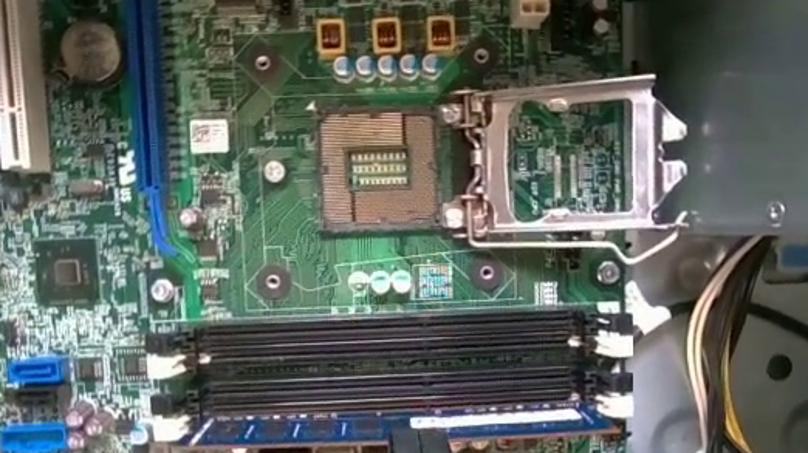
Prompt: If this photo were mirrored left to right, would the ram end up on the left half?
a. yes b. no
Response: b

Prompt: Suppose the ram gets flicked horizontally so it leaves the picture as soon as possible. Does it go right or left?
a. left b. right
Response: a

